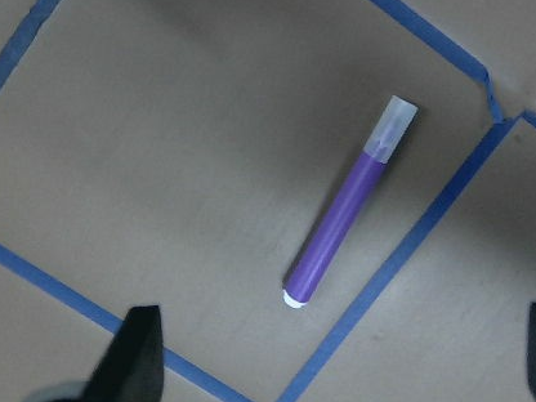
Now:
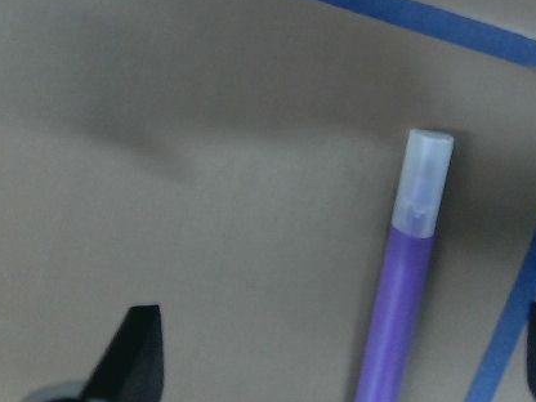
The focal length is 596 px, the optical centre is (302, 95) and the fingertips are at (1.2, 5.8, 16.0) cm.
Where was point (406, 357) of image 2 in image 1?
[344, 236]
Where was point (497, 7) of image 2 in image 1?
[469, 38]
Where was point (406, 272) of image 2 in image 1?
[364, 181]
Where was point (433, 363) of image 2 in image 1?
[361, 245]
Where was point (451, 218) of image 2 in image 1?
[399, 158]
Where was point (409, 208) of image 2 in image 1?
[377, 141]
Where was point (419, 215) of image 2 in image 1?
[383, 147]
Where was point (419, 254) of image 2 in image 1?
[375, 173]
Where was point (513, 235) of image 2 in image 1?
[431, 183]
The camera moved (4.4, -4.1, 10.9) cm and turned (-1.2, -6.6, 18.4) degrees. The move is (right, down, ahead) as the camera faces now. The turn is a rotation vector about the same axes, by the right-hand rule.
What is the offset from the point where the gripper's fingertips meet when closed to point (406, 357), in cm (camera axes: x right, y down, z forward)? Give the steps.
Same point in image 1: (344, 236)
Lens distortion: small
Corrected for the turn = (344, 236) rotated by (1.2, 6.6, -18.4) degrees = (454, 194)
Shift in y = 194 − 357 = -163 px
Pixels from centre = 194 − 95 = 99 px
Depth = (focal length × move down − pixels from centre × move ahead) ÷ shift = (596 × (-4.1) − 99 × 10.9) ÷ (-163) = (-2443.6 − 1079.1) ÷ (-163) = -3522.7 ÷ (-163) = 21.6 cm
Right of the camera = (x − centre x) × depth ÷ focal length = (406 − 302) × 21.6 ÷ 596 = 3.8 cm
Down from the camera = (y − centre y) × depth ÷ focal length = (357 − 95) × 21.6 ÷ 596 = 9.5 cm
Offset = (right, down, depth) − fingertips = (3.8, 9.5, 21.6) − (1.2, 5.8, 16.0) = (2.6, 3.7, 5.6) cm
Would closing now pinch that exact spot? no
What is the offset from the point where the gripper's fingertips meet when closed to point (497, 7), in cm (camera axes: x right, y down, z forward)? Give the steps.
Same point in image 1: (469, 38)
Lens distortion: small
Corrected for the turn = (469, 38) rotated by (1.2, 6.6, -18.4) degrees = (515, -40)
Shift in y = -40 − 7 = -47 px
Pixels from centre = -40 − 95 = -135 px
Depth = (focal length × move down − pixels from centre × move ahead) ÷ shift = (596 × (-4.1) − (-135) × 10.9) ÷ (-47) = (-2443.6 − (-1471.5)) ÷ (-47) = -972.1 ÷ (-47) = 20.7 cm
Right of the camera = (x − centre x) × depth ÷ focal length = (497 − 302) × 20.7 ÷ 596 = 6.8 cm
Down from the camera = (y − centre y) × depth ÷ focal length = (7 − 95) × 20.7 ÷ 596 = -3.1 cm
Offset = (right, down, depth) − fingertips = (6.8, -3.1, 20.7) − (1.2, 5.8, 16.0) = (5.6, -8.9, 4.7) cm
Would closing now pinch that exact spot? no
